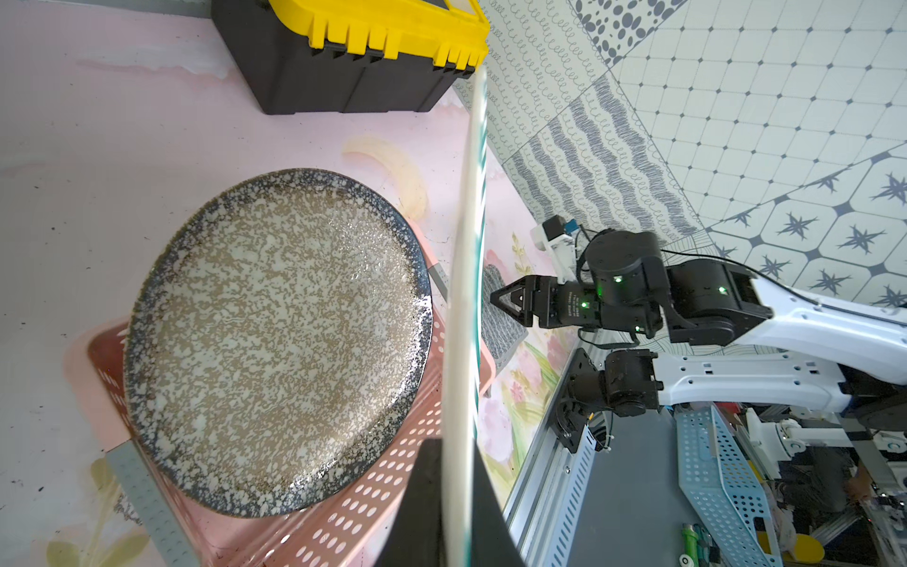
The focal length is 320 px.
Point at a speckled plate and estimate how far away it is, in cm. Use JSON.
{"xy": [278, 339], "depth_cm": 26.0}
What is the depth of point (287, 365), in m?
0.266
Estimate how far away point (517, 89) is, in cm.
73.3
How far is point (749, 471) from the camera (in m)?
0.776
